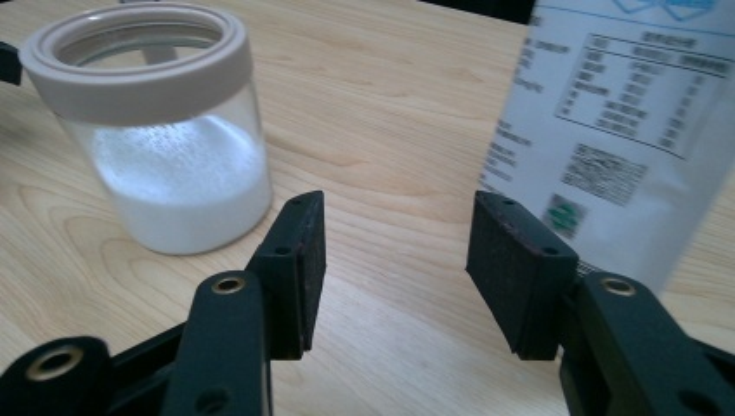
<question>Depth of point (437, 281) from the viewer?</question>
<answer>18.2 centimeters</answer>
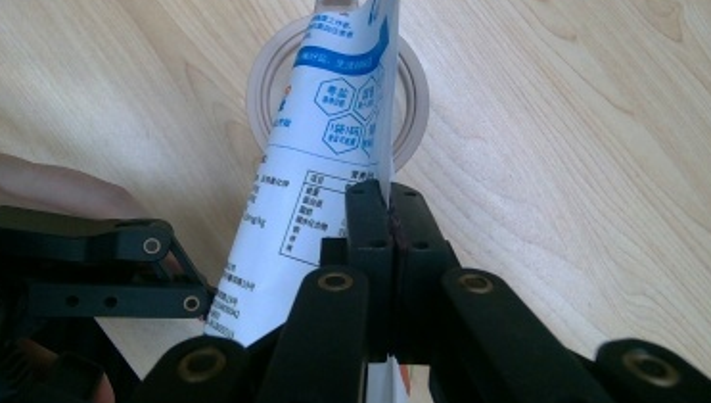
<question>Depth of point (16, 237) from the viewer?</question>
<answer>11.2 centimeters</answer>
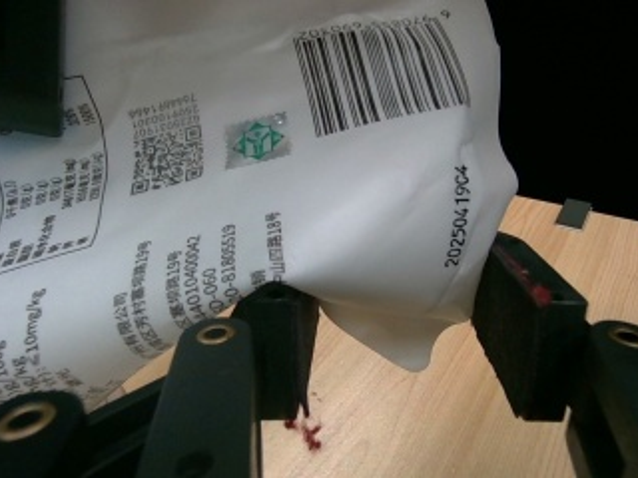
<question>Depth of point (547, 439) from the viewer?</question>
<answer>19.2 centimeters</answer>
